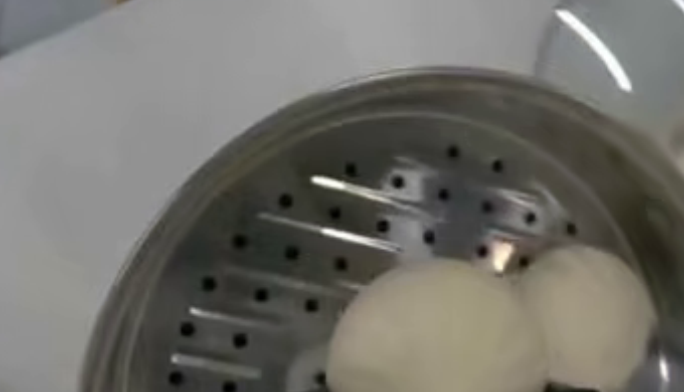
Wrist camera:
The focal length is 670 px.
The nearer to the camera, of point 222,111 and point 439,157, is point 439,157.
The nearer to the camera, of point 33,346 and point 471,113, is point 471,113.
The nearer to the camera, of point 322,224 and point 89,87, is point 322,224.
